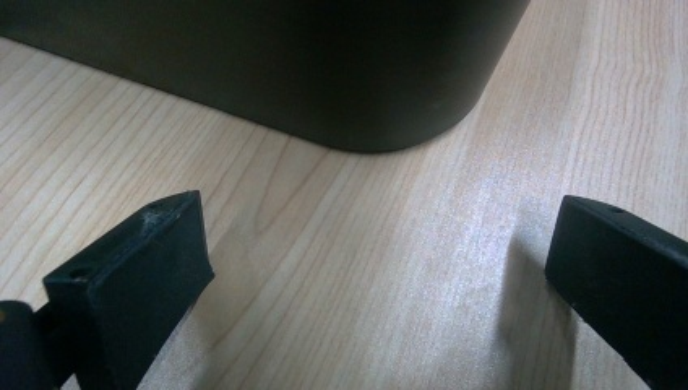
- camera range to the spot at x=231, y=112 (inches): 4
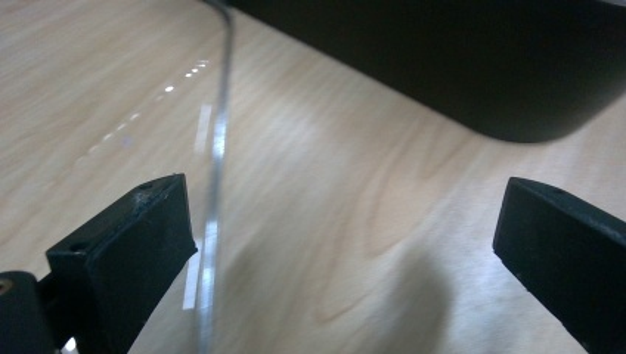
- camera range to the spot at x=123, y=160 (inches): 5
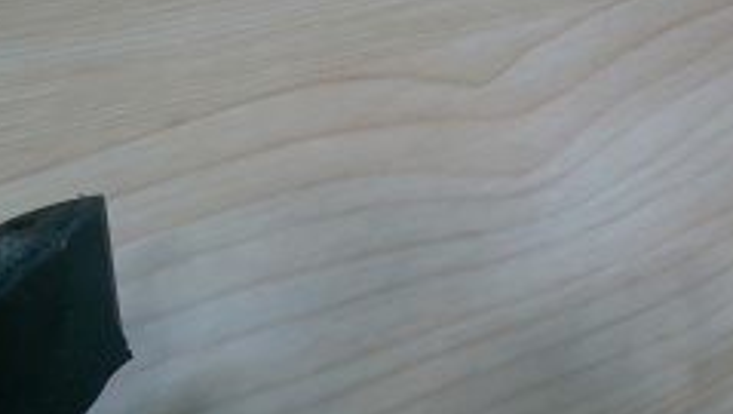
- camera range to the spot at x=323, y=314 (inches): 5
